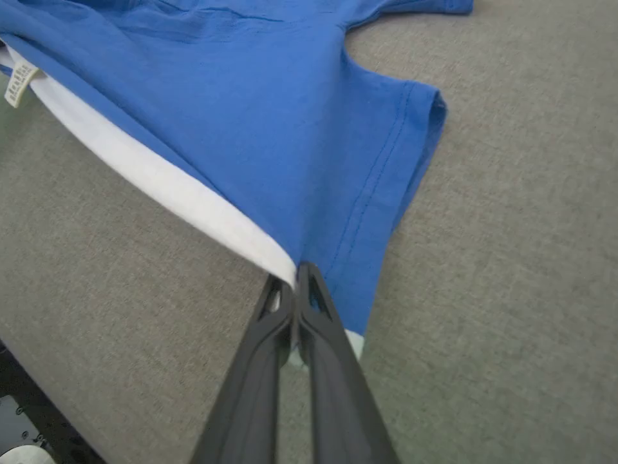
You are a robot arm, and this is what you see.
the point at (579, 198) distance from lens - 15.3cm
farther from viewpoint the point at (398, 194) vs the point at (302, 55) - the point at (302, 55)
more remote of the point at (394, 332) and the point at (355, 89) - the point at (355, 89)
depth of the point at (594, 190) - 15.4cm
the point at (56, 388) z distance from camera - 14.4cm
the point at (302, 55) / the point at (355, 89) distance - 4.1cm
